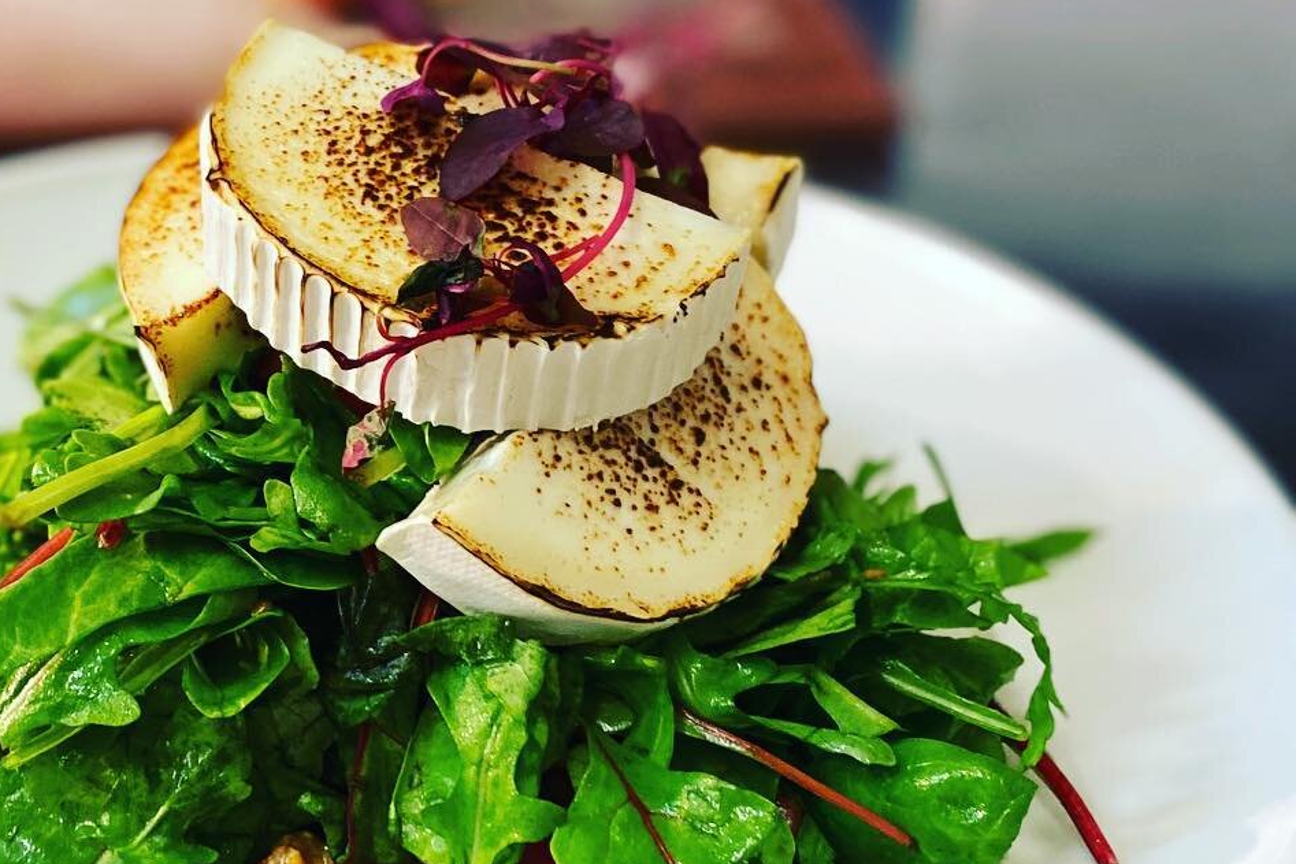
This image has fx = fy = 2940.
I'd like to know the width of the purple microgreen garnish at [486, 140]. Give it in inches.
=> 1.4 in
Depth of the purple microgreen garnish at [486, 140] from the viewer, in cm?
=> 39.9 cm
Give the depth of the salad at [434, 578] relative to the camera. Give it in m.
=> 0.387 m
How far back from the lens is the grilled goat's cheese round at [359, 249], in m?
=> 0.384 m
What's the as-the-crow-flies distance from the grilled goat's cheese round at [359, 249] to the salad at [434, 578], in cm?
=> 4.4 cm
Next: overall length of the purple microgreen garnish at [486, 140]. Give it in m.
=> 0.069 m
